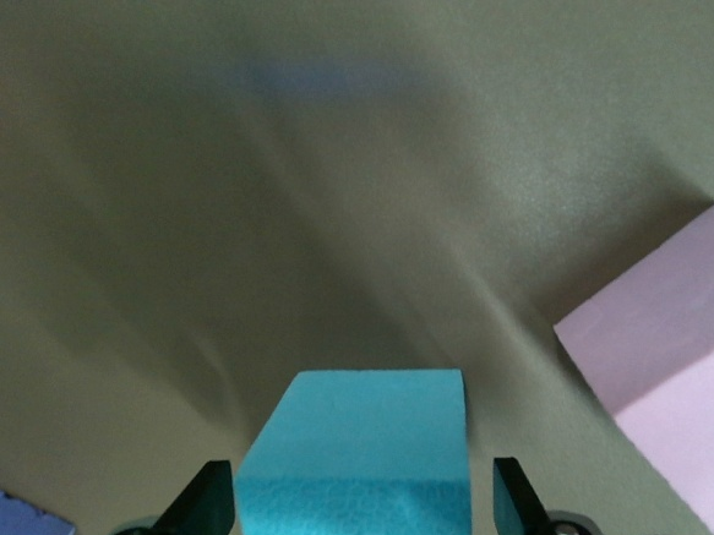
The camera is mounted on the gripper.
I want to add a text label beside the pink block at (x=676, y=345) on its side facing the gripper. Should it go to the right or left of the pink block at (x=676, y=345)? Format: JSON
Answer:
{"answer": "left"}
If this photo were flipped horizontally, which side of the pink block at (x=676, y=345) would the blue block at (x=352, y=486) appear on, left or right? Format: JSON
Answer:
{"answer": "right"}
